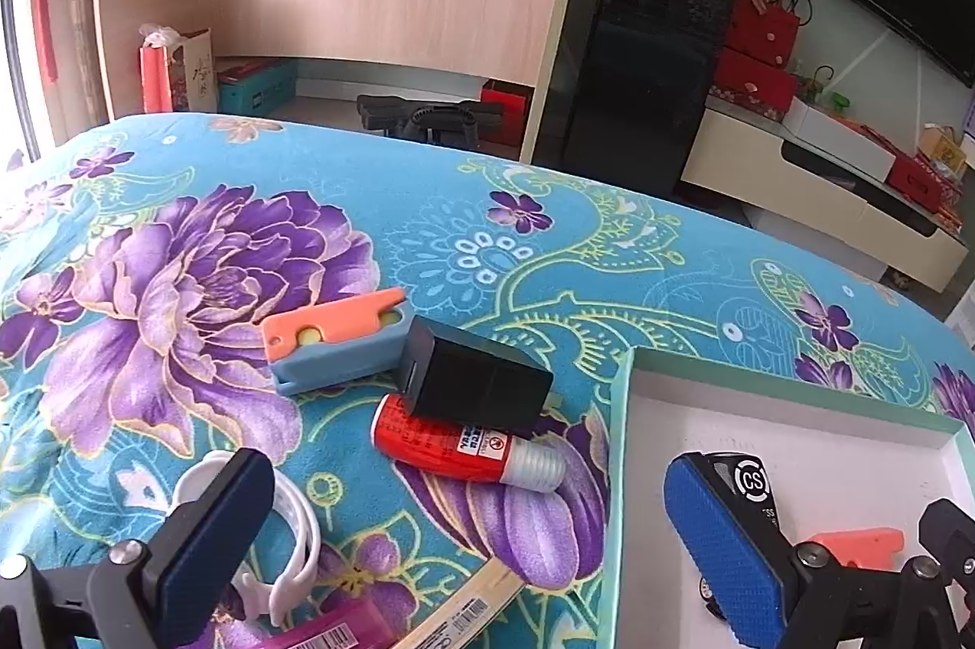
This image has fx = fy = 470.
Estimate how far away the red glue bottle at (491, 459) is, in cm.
18.2
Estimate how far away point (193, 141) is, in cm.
34.6
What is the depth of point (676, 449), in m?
0.195
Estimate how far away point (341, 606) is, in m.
0.127
